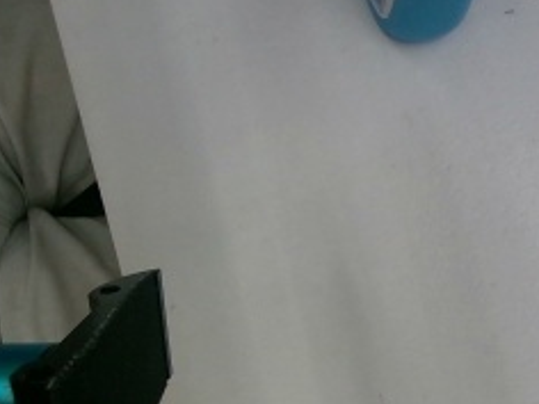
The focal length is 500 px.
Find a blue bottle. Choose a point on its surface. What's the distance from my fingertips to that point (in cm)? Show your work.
Where the fingertips would meet: at (351, 293), depth ≈ 11.2 cm
Blue bottle: at (419, 14), depth ≈ 22.5 cm
Forward = object depth - fingertip depth = 22.5 - 11.2 = 11.3 cm
Right of the fingertips ≈ 4.0 cm
Down from the fingertips ≈ -12.0 cm
Total distance = √(forward² + right² + down²) = √(11.3² + 4.0² + (-12.0)²) = 17.0 cm
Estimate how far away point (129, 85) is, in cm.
25.5
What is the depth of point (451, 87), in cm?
24.8
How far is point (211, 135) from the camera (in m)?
0.250
